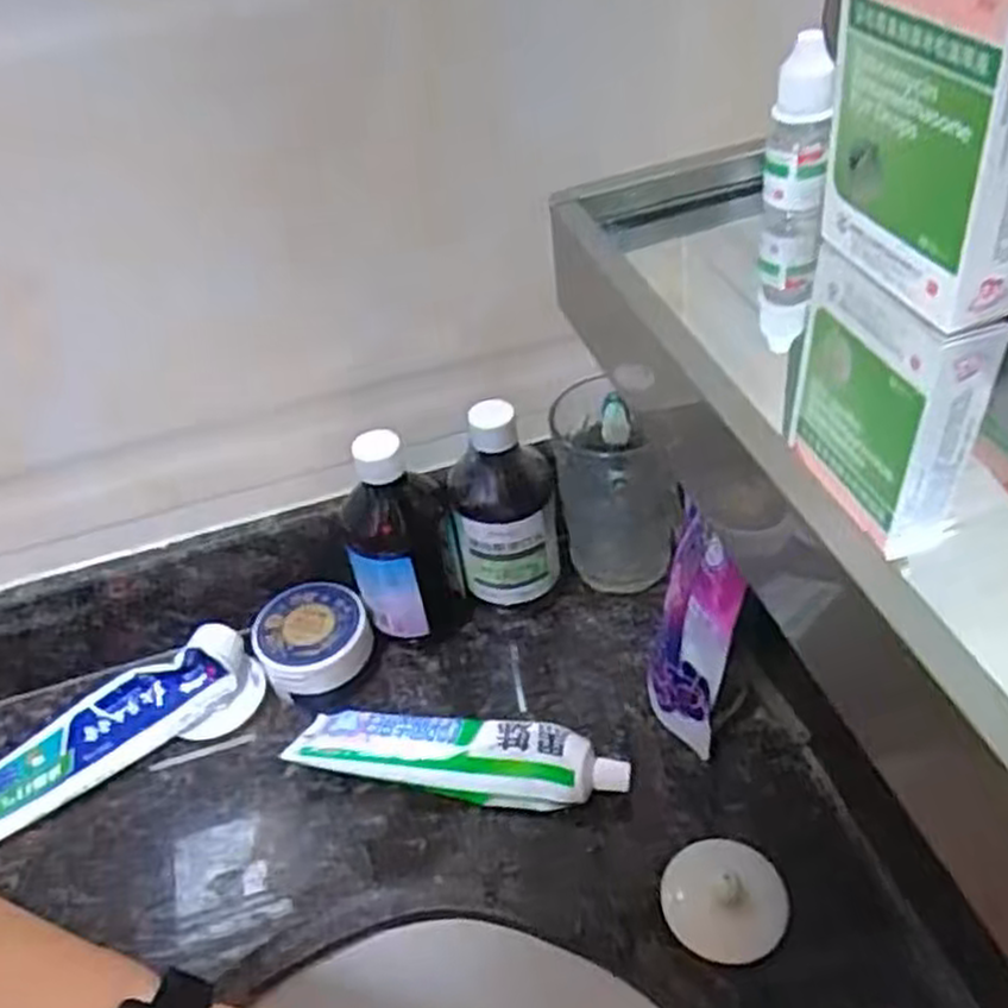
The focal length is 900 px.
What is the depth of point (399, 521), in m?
0.51
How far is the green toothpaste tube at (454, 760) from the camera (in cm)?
49.2
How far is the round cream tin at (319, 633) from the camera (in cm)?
55.5
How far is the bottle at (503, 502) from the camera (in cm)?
55.2
